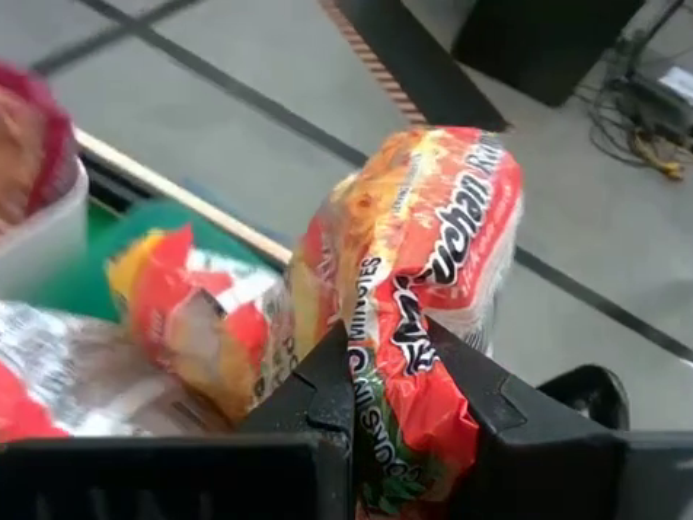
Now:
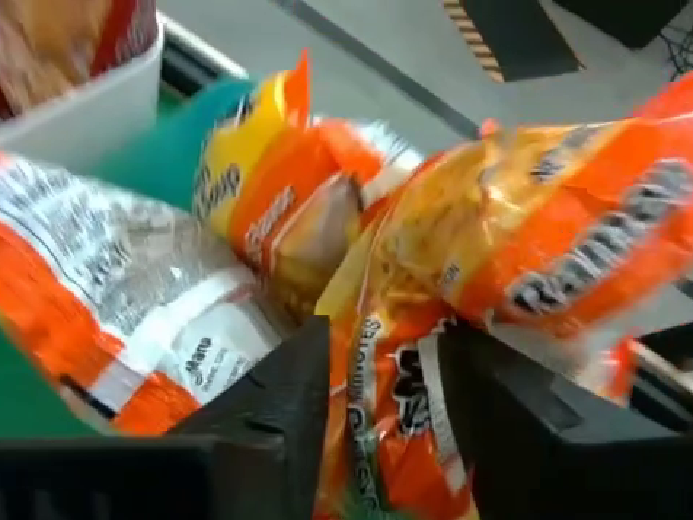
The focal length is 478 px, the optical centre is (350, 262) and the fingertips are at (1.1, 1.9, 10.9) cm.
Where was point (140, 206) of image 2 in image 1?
[86, 326]
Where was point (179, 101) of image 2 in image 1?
[112, 217]
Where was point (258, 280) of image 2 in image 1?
[176, 383]
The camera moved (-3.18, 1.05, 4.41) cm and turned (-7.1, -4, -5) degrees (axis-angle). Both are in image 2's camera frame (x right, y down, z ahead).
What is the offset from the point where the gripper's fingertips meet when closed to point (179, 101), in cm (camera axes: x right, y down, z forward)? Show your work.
Match in image 1: (112, 217)
Lens distortion: small
Without the rotation = (112, 217) rotated by (7.1, 4, 5) degrees = (155, 140)
Parallax in y = 140 - 101 = 39 px
Pixels from centre = 140 - 262 = -122 px
Depth = (focal length · move down - pixels from centre · move ahead) / parallax = (478 · 1.05 - (-122) · 4.41) / 39 = (501.9 - (-538.02)) / 39 = 1039.92 / 39 = 26.7 cm
Right of the camera = (x - centre x) · depth / focal length = (179 - 350) · 26.7 / 478 = -9.6 cm
Down from the camera = (y - centre y) · depth / focal length = (101 - 262) · 26.7 / 478 = -9.0 cm
From the fingertips = (right, down, depth) - fingertips = (-9.6, -9.0, 26.7) - (1.1, 1.9, 10.9) = (-10.7, -10.9, 15.8) cm
Between the fingers? no
